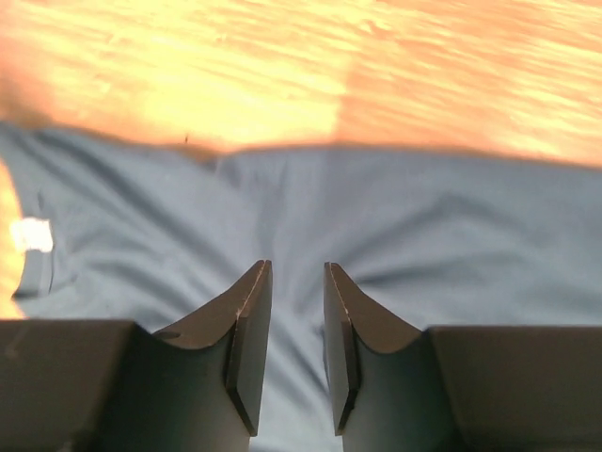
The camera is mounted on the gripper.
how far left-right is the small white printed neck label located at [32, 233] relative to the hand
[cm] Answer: 23.5 cm left
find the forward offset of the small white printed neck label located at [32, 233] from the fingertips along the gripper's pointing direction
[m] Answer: 0.117 m
